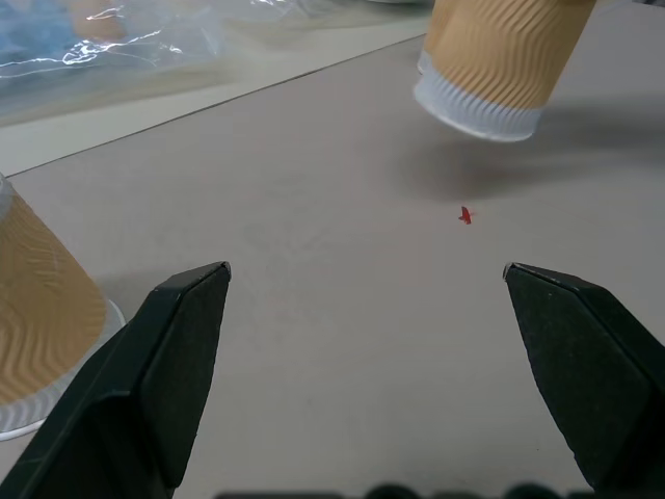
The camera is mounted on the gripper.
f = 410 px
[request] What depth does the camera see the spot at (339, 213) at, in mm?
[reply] It's 254 mm away.
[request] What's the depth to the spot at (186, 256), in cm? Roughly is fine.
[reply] Approximately 23 cm.
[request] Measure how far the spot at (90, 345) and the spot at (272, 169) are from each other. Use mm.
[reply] About 159 mm apart.
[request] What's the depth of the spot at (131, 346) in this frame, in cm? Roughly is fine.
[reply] The camera is 6 cm from the spot at (131, 346).
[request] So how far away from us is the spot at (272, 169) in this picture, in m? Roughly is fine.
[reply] It's roughly 0.28 m from the lens.
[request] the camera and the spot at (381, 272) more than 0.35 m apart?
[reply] No
